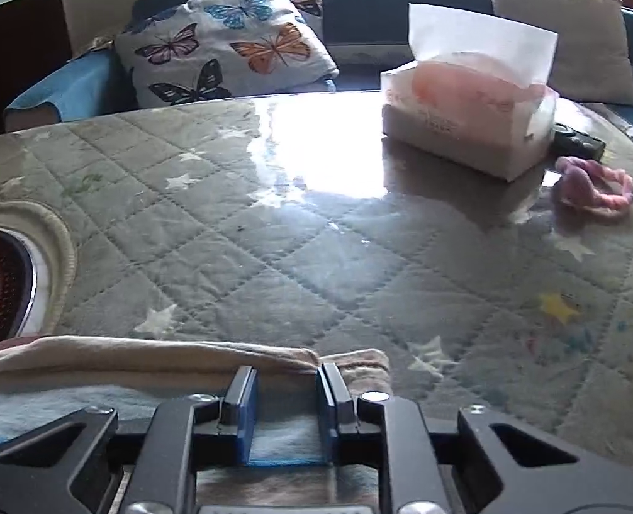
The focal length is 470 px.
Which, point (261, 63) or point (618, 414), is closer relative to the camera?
point (618, 414)

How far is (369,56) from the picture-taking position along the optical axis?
5.299 feet

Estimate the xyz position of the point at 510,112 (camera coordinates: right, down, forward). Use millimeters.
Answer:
(132, -97, 288)

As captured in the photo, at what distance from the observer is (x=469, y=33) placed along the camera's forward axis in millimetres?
320

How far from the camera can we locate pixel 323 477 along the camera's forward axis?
122 millimetres

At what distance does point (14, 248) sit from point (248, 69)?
3.827 feet

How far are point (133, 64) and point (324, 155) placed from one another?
1.26 m

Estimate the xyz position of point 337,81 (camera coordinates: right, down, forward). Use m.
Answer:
(0.077, -0.592, 1.509)

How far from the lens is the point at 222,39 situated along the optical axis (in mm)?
1310

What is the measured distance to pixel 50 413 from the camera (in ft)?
0.52

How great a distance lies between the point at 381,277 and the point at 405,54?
1.60 m

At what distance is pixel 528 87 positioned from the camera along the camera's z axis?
0.30m

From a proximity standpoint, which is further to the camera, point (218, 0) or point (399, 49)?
point (399, 49)

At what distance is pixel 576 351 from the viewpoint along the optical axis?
0.624ft

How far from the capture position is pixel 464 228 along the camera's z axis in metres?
0.27

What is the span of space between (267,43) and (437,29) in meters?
1.12

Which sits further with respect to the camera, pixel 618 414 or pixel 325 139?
pixel 325 139

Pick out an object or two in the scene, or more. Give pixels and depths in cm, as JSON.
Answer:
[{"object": "tissue box", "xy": [464, 125], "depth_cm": 31.1}]
